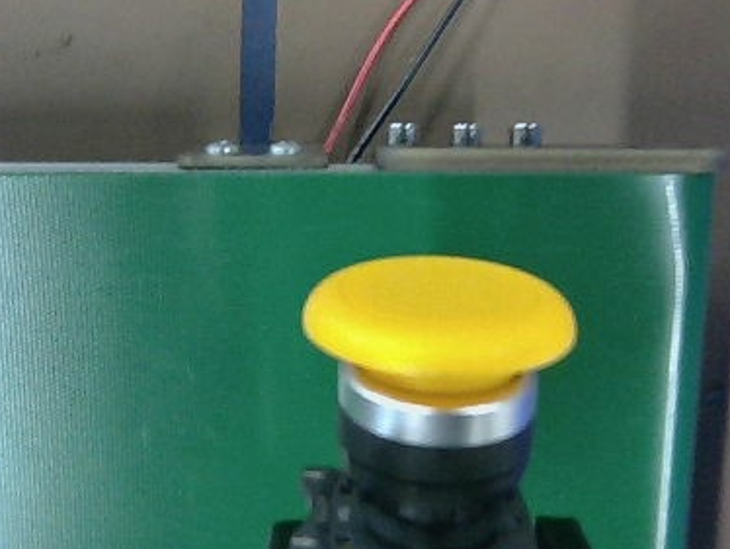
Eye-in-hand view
Which of the two, the spot at (178, 409) or the spot at (100, 118), is further from the camera?
The spot at (100, 118) is the farther one.
need distance the spot at (143, 344) to the spot at (178, 409)
(Unit: m)
Roughly 0.017 m.
Give the depth of the spot at (272, 63) relative to the camera. (Unit: m)
I'd say 0.265 m.
Guess how far the spot at (401, 286) is from the lens. (Unit: m)
I'd estimate 0.153 m.
Range to the spot at (143, 344), in m?
Roughly 0.210 m.
Compute the depth of the spot at (719, 428) in camera coordinates. (Unit: m)
0.294 m.
How far into the scene is the spot at (529, 262), counting from the camera, in m?
It's 0.210 m away.
